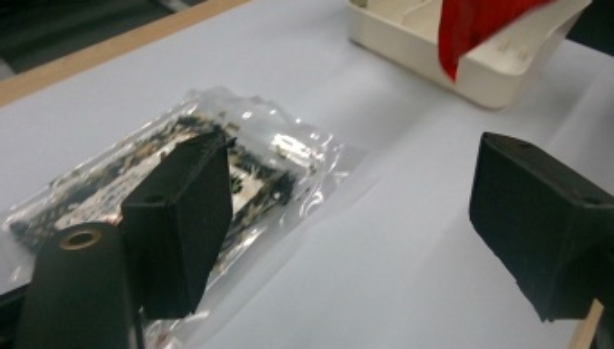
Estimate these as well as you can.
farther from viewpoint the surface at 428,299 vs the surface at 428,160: the surface at 428,160
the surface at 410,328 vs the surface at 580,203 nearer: the surface at 580,203
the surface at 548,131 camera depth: 0.390 m
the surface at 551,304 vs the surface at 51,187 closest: the surface at 551,304
